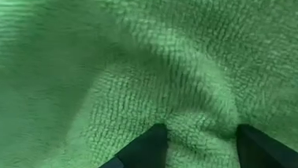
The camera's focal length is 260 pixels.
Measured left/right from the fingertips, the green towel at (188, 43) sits 8 millimetres to the left.
